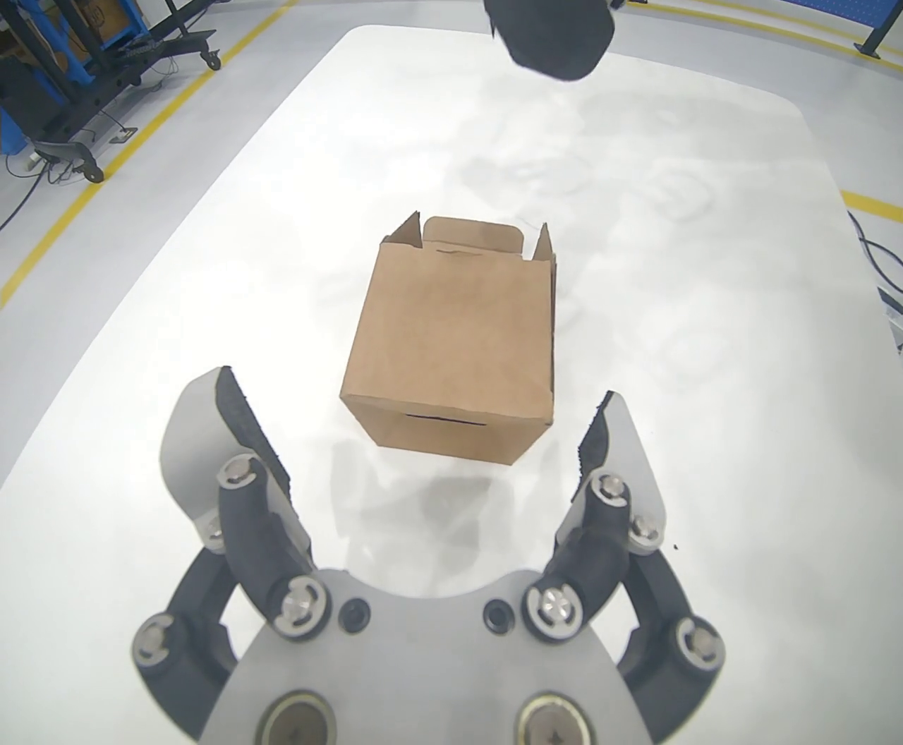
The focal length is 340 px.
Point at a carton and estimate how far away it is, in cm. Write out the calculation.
Position in the image: (456, 341)
Edge pixels: (357, 328), (553, 347)
Apparent span = sqrt((553 - 357)^2 + (347 - 328)^2) = 197 px
Physical span ≈ 7.3 cm
Depth = focal length * physical span / apparent span = 340 * 7.3 / 197 = 12.6 cm
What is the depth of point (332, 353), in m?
0.228
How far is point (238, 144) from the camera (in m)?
1.388
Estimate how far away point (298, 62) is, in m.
1.694
